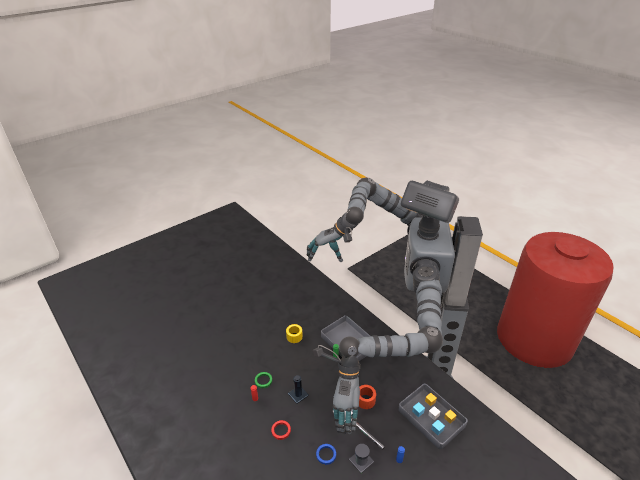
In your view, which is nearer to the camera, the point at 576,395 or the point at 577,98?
the point at 576,395

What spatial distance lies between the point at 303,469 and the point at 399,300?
1827 millimetres

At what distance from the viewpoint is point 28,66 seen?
470.9cm

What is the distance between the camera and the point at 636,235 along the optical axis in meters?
3.67

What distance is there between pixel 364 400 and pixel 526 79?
6.26 m

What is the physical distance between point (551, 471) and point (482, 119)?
4.70 m

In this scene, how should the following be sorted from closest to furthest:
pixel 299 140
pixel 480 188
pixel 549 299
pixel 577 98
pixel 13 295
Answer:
pixel 549 299 < pixel 13 295 < pixel 480 188 < pixel 299 140 < pixel 577 98

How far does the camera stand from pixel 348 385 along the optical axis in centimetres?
137.3

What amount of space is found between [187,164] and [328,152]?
4.617 ft

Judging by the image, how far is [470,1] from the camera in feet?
25.60

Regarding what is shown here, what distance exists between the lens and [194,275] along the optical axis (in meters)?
2.07

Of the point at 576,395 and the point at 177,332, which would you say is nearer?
the point at 177,332

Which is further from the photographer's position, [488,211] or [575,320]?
[488,211]

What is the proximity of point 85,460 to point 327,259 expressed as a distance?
1917 millimetres

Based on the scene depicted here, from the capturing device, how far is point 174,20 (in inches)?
212.17

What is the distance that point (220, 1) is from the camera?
18.440 ft

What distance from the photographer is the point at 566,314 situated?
7.901ft

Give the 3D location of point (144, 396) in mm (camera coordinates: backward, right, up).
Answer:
(-1587, -591, -527)

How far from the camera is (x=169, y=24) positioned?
537.5 centimetres

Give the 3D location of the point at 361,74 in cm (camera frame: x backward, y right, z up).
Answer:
(-667.8, 58.8, 234.6)

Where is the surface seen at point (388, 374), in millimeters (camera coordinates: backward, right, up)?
(-1650, 240, -471)

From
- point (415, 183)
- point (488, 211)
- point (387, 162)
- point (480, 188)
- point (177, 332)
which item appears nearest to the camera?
point (415, 183)

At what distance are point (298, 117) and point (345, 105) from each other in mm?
666
